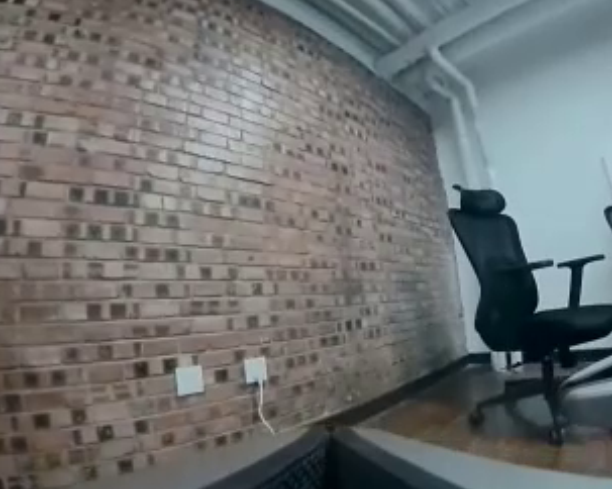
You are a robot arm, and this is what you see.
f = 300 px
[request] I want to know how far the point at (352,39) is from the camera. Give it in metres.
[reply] 2.14 m.
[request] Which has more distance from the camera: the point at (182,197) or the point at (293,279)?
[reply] The point at (293,279).
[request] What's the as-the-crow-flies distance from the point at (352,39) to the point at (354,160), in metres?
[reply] 1.17 m.
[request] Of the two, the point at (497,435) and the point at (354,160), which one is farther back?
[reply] The point at (354,160).
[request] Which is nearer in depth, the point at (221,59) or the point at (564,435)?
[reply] The point at (564,435).
